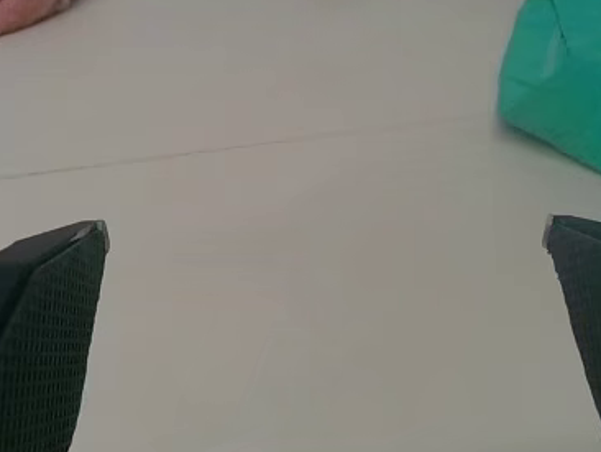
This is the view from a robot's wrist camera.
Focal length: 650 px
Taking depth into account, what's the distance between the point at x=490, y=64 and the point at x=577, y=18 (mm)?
52 mm.
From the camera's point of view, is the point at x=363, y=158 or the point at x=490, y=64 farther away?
The point at x=490, y=64.
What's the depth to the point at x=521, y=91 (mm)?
292 mm.
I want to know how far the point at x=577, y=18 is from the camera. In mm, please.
348 mm.
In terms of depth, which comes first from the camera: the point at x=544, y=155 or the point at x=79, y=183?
The point at x=544, y=155.
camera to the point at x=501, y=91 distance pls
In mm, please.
311 mm.
